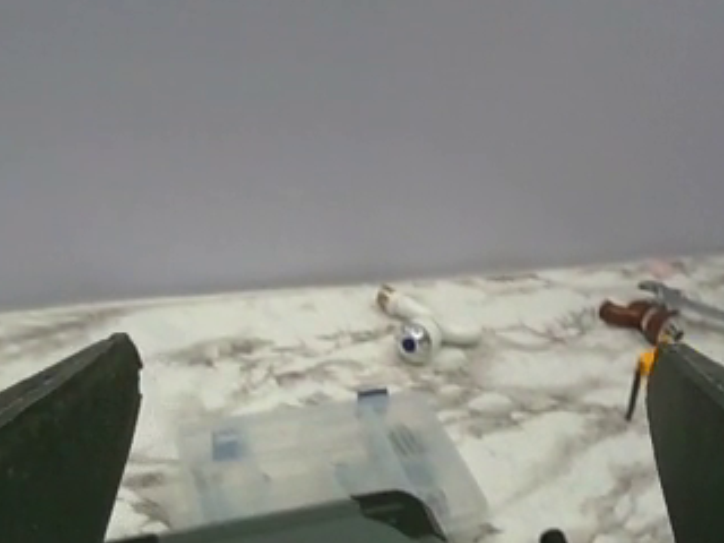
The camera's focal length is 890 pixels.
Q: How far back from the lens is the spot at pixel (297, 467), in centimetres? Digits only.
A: 65.7
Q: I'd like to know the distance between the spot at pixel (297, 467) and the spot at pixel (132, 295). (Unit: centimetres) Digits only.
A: 29.0
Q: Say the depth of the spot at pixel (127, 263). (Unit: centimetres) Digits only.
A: 83.7
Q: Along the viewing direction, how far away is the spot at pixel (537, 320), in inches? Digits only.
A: 36.2
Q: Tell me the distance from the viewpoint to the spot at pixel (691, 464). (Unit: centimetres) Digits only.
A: 12.1
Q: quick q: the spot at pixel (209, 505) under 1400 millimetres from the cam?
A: Yep.
